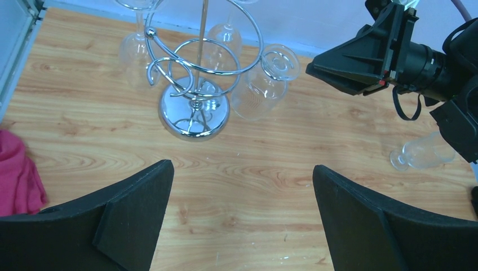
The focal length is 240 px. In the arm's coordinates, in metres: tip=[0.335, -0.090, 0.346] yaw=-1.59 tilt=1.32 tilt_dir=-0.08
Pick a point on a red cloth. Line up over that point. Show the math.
Red cloth: pixel (22, 190)
Spot straight below the gripper: (197, 222)
Gap right in the image ~ -0.271 m
Gap up in the image ~ 0.029 m
Image right, in the arm's axes = (cos(yaw), sin(yaw)) = (cos(-1.59), sin(-1.59)) = (-0.019, -1.000)
Image up, in the arm's axes = (-sin(yaw), cos(yaw)) = (1.000, -0.019)
Move = gap right * image right + gap up * image up = -0.271 * (-0.019, -1.000) + 0.029 * (1.000, -0.019) = (0.034, 0.270) m
Target = tip + move = (0.335, -0.090) + (0.034, 0.270) = (0.369, 0.180) m
Length of the move = sqrt(0.034**2 + 0.270**2) = 0.272 m
Lined up before the move (within 0.02 m)? 0.272 >= 0.02, so no
